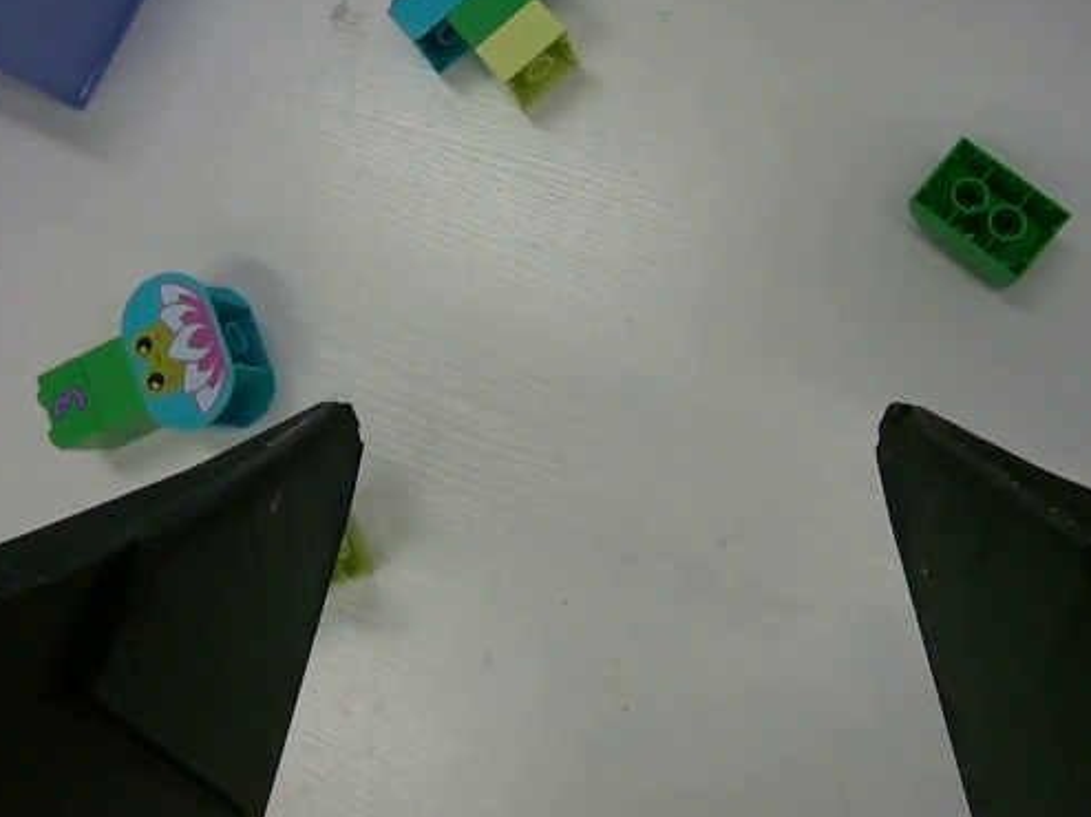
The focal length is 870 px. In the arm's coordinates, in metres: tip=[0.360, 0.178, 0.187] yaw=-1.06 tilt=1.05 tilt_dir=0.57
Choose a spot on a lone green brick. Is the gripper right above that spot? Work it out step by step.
Lone green brick: at (990, 210)
Going straight down, the gripper lands at: (676, 446)
Gap right in the image ≈ 0.117 m
Gap up in the image ≈ 0.084 m
Image right, in the arm's axes = (cos(yaw), sin(yaw)) = (cos(-1.06), sin(-1.06)) = (0.489, -0.872)
Image up, in the arm's axes = (-sin(yaw), cos(yaw)) = (0.872, 0.489)
Move = gap right × image right + gap up × image up = 0.117 × (0.489, -0.872) + 0.084 × (0.872, 0.489) = (0.130, -0.061) m
Goal = tip + move = (0.360, 0.178) + (0.130, -0.061) = (0.490, 0.117) m
Distance to move = √(0.130² + (-0.061)²) = 0.144 m
Lined up (within 0.02 m)? 0.144 ≥ 0.02, so no
